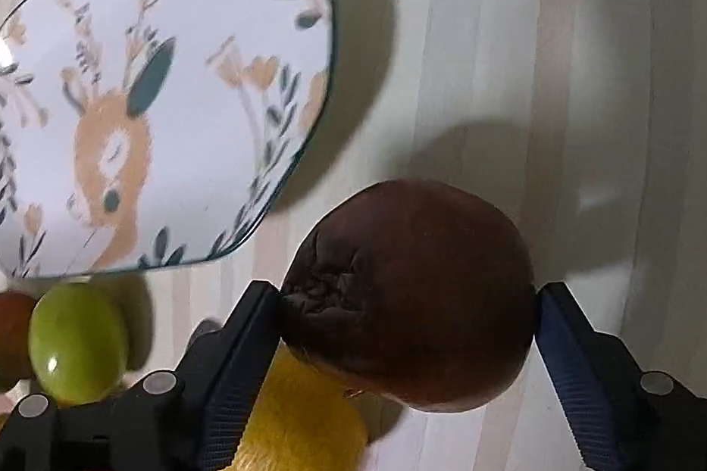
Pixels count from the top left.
A gripper closing on the dark brown fruit near (411, 294) needs an opening of about 0.059 m.
The range from the camera to the yellow fruit near (305, 438) is 0.123 m.
Measured from the camera, the closer of the dark brown fruit near (411, 294) and the oval patterned plate is the dark brown fruit.
